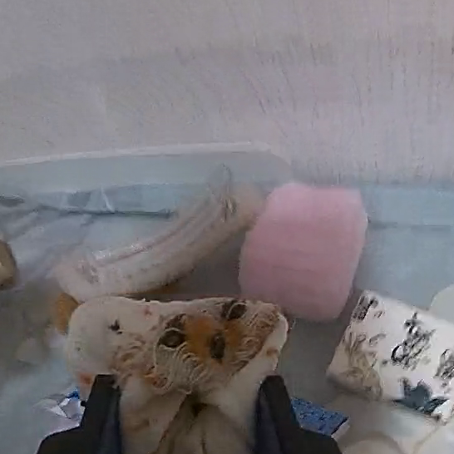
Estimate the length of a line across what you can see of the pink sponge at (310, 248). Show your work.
Physical size ≈ 5.1 cm
Endpoints: (250, 230), (356, 262)
Size in pixels = √((356 − 250)² + (262 − 230)²) = 111 px
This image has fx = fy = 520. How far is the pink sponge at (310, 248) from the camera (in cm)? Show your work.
Depth = focal length × physical size / size in pixels = 520 × 5.1 / 111 = 23.9 cm
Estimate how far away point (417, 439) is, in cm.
19.5
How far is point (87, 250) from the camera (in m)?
0.302
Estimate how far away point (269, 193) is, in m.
0.267
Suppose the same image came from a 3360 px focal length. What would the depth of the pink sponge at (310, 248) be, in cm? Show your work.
Depth = focal length × physical size / size in pixels = 3360 × 5.1 / 111 = 154.4 cm
